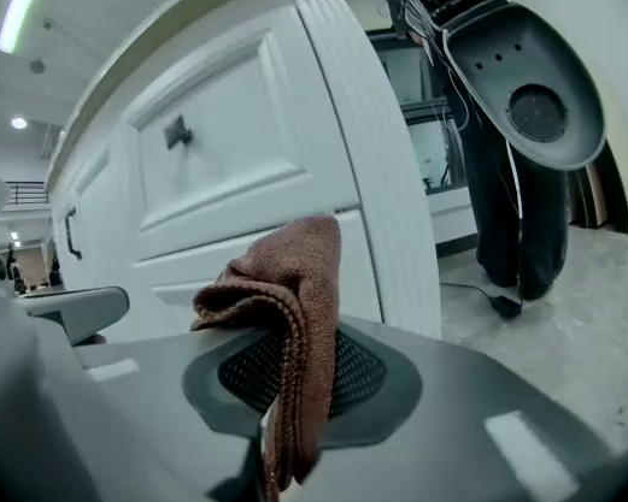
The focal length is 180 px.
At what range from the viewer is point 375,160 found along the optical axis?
0.401 feet

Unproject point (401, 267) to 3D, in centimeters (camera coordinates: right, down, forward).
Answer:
(7.0, 1.5, 13.8)

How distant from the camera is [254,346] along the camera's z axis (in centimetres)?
7.0

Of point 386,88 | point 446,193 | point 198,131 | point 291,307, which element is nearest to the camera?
point 291,307

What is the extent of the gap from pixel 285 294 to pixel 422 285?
4.67 inches

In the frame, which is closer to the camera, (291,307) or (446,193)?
(291,307)

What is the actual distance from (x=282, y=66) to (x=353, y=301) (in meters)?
0.22

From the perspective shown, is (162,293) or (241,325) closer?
(241,325)

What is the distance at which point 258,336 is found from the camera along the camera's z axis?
0.07 metres

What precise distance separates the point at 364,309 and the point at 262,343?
0.333ft

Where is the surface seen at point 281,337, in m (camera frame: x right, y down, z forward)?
(-0.015, 0.042, 0.084)

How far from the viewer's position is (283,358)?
0.08 meters

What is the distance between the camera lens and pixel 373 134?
0.384 feet

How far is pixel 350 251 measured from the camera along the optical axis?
0.14 metres

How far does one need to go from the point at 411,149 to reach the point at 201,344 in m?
0.17

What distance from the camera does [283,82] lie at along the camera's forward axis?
11.7 cm

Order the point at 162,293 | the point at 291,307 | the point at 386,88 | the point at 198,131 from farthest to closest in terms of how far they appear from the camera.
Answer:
the point at 162,293, the point at 198,131, the point at 386,88, the point at 291,307

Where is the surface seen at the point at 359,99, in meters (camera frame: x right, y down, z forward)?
(0.037, -0.118, 0.111)

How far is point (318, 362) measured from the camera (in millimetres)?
79

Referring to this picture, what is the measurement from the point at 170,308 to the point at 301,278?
0.720 feet

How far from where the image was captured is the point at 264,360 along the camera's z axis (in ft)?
0.25

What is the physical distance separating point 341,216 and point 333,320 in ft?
0.27

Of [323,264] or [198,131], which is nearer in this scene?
[323,264]
